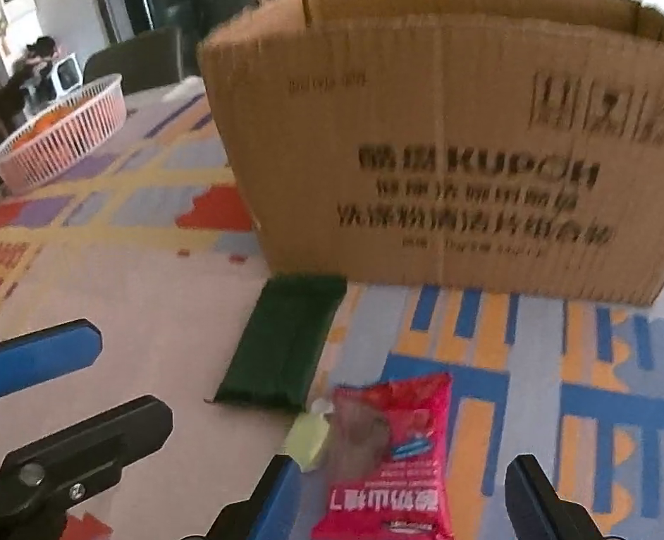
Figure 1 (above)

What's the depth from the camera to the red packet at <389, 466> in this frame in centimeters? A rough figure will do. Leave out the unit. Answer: 16
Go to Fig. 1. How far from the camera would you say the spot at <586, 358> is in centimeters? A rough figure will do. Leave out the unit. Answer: 19
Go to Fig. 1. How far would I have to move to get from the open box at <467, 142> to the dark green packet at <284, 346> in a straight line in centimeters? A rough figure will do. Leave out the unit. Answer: 13
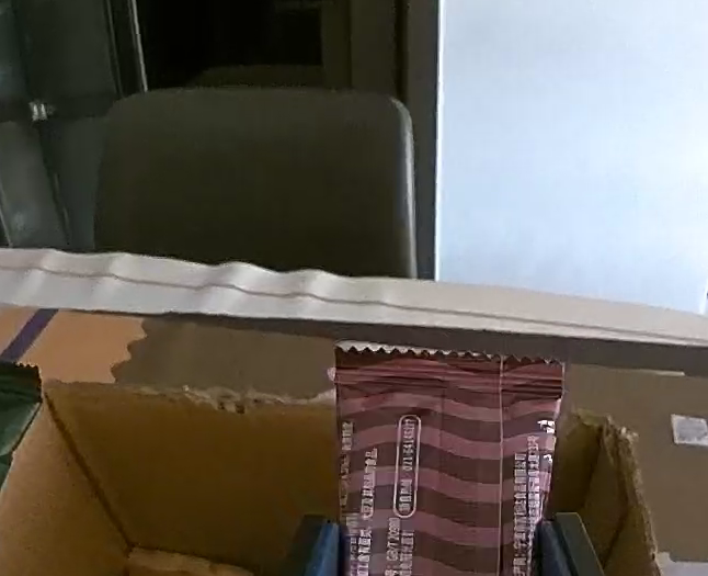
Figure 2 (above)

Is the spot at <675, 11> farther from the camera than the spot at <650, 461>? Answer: Yes.
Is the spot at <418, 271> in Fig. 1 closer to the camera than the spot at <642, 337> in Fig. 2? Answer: Yes.
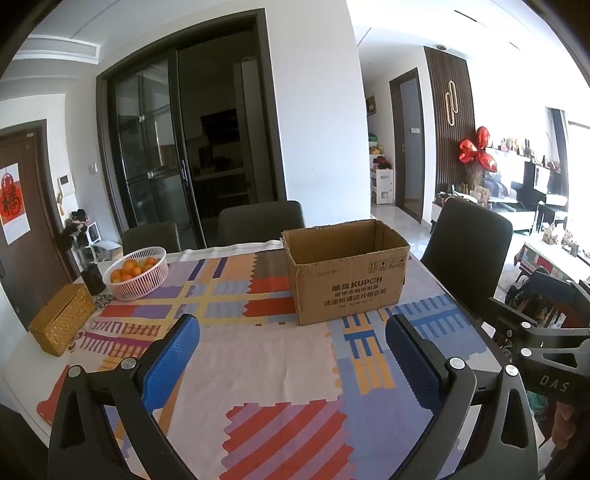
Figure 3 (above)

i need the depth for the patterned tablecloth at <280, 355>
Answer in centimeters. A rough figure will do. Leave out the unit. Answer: 39
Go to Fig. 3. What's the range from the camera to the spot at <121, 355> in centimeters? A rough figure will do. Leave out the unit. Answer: 37
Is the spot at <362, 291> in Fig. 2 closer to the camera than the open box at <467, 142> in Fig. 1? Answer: No.
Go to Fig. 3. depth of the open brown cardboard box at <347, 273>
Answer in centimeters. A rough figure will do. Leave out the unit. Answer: 40
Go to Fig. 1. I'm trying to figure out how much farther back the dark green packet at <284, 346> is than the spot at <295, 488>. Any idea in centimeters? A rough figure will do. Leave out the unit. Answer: 11
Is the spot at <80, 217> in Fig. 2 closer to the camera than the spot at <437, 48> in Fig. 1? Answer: No.
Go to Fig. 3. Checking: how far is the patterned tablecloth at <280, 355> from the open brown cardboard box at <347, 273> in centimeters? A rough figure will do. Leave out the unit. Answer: 19
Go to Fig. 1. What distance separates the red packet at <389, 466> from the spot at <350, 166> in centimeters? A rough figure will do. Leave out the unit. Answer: 13
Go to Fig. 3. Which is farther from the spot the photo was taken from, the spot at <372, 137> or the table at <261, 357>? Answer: spot at <372, 137>
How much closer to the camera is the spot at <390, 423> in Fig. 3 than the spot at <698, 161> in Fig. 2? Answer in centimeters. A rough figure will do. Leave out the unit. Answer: 93
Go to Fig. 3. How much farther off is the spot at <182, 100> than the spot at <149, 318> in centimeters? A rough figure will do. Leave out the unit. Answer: 95
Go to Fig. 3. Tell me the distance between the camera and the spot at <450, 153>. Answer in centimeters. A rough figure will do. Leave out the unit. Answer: 199
